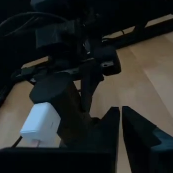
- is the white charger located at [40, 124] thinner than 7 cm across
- Yes
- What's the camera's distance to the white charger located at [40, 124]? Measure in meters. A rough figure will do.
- 0.19 m
